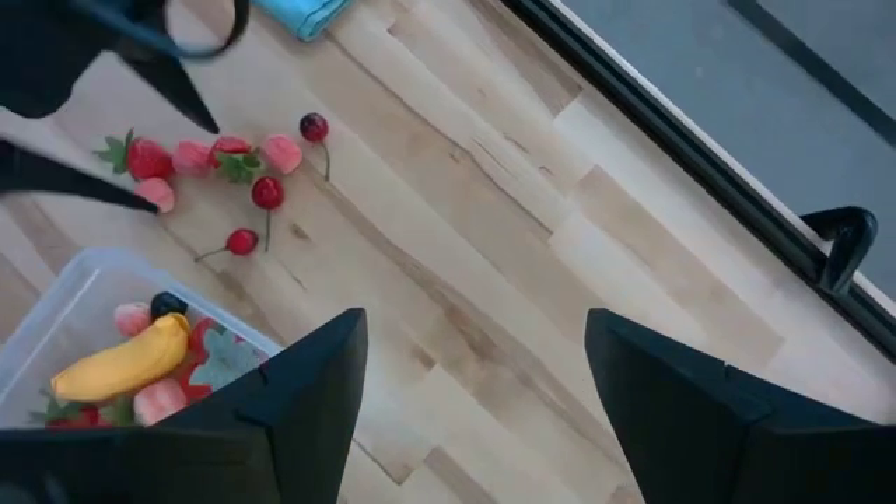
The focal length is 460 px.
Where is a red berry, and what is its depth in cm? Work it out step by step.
Position in the image: (150, 165)
Edges: (149, 140), (149, 178)
Size in the image = 178 − 140 = 38 px
Real size ≈ 3.0 cm
Distance from the camera = focal length × real size ÷ size in the image = 460 × 3.0 ÷ 38 = 36.3 cm
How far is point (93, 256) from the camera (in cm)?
35.9
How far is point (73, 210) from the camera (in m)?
0.363
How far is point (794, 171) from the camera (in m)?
1.427
